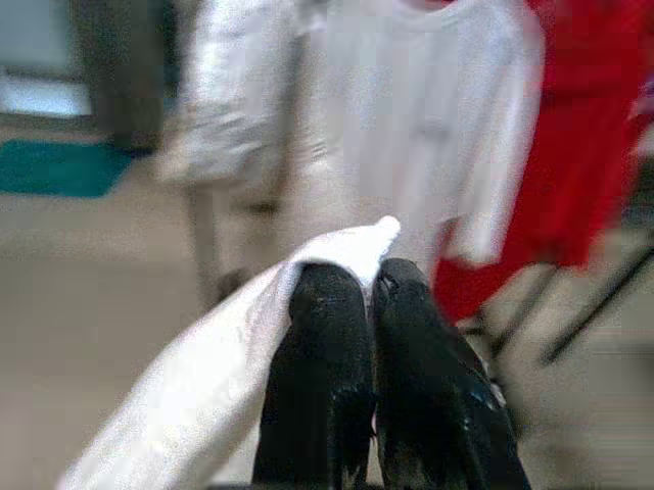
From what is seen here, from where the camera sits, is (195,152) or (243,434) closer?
(243,434)

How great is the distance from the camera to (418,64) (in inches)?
21.52

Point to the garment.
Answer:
(204, 378)

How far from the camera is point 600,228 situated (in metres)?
0.539

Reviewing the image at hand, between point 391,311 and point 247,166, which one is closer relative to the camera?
point 391,311

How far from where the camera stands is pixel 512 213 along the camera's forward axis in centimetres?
59.8

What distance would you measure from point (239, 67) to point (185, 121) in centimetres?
10.0

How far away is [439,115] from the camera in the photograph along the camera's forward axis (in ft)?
1.806

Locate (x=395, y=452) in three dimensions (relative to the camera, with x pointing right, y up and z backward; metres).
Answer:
(0.010, -0.033, -0.066)

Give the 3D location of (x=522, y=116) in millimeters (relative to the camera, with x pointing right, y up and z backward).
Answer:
(215, 146, -470)

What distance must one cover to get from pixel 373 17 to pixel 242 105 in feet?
0.767

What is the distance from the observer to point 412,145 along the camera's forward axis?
1.961 ft

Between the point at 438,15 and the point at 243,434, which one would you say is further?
the point at 438,15

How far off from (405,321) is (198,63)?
478 millimetres

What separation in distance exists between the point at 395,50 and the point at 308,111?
17.1 cm

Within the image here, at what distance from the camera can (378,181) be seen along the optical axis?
26.29 inches

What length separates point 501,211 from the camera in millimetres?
522

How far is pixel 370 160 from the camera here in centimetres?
66.4
